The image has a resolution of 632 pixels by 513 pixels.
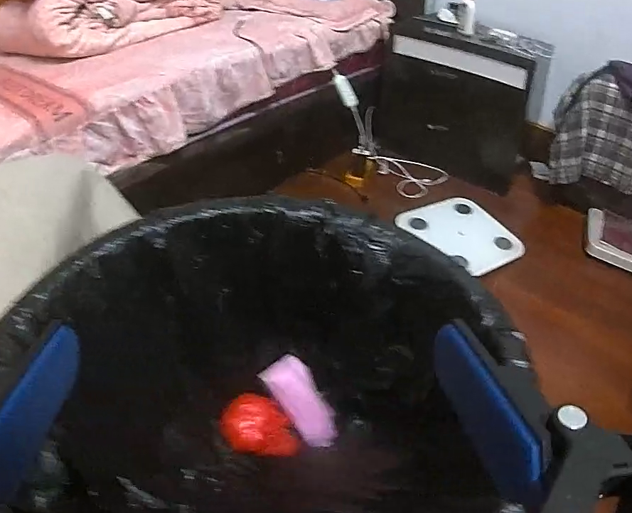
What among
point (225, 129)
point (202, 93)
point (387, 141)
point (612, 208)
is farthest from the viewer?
point (387, 141)

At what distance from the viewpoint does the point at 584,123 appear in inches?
43.48

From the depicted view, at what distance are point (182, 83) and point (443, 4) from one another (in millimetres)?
1126

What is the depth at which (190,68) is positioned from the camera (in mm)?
939

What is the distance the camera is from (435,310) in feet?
1.008

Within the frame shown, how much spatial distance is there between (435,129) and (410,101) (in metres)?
0.125

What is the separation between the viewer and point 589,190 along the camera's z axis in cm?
121.5

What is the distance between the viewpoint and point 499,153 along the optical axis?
1.283m

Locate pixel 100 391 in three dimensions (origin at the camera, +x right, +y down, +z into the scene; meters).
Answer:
(-0.153, 0.103, 0.280)

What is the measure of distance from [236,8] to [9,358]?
1522mm

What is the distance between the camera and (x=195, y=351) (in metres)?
0.359

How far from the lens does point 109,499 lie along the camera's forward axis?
0.796ft

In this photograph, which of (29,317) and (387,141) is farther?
(387,141)

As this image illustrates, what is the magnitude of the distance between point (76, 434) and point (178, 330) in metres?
0.127

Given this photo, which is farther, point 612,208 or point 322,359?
point 612,208

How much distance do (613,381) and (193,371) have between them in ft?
3.029

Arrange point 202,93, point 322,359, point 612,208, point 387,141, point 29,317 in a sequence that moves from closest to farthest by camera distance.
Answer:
point 29,317 → point 322,359 → point 202,93 → point 612,208 → point 387,141

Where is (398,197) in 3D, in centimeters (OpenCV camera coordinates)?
(25.6, -17.6, 132.3)

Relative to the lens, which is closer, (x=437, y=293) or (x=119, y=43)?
(x=437, y=293)

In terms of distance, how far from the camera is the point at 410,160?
149.7cm

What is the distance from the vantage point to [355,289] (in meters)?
0.340

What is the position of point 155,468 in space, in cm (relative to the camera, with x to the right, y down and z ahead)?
(-12.1, 17.3, 30.1)

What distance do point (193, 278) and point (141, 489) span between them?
177 millimetres
